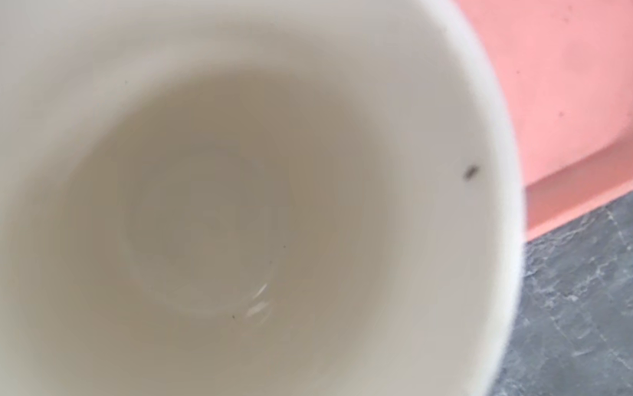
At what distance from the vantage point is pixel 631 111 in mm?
189

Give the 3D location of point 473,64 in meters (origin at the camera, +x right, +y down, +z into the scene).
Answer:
(0.017, -0.014, 0.066)

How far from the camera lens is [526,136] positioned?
18.3cm

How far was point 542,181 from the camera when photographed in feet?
0.601

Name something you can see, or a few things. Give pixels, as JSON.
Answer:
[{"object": "mug", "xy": [178, 226]}]

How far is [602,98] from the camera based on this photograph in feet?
0.615

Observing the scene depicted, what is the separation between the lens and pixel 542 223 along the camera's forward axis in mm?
181

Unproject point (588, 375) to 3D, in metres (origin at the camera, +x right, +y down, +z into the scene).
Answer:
(0.083, 0.054, 0.191)

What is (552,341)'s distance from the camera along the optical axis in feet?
0.619

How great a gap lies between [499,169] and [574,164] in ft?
0.431

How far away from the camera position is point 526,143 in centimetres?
18.3

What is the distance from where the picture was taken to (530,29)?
0.598 feet
